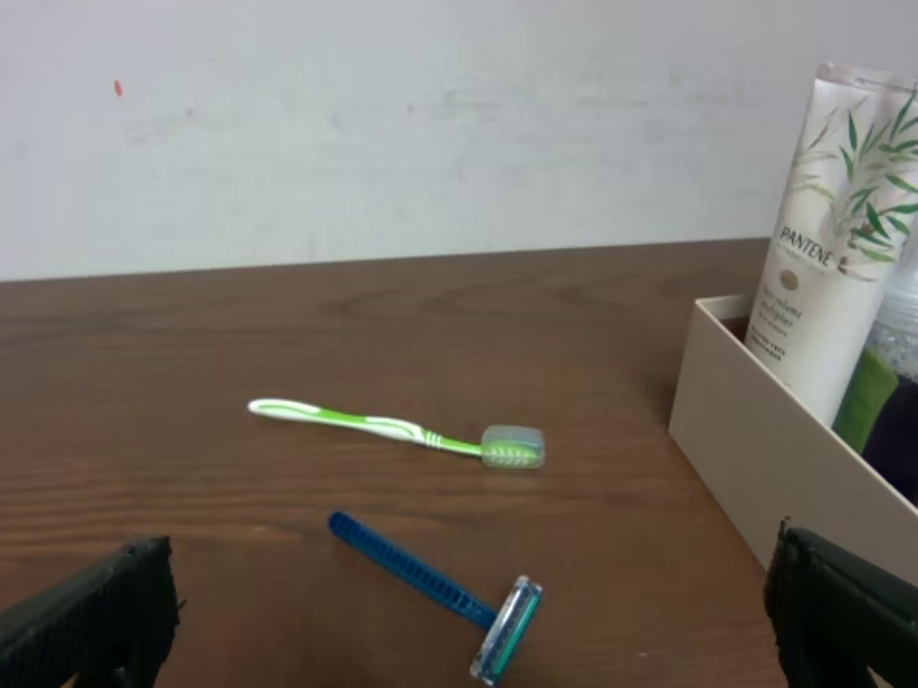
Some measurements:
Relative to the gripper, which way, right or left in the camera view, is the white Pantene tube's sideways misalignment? Right.
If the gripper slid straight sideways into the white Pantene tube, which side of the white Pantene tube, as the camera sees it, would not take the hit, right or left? Right.
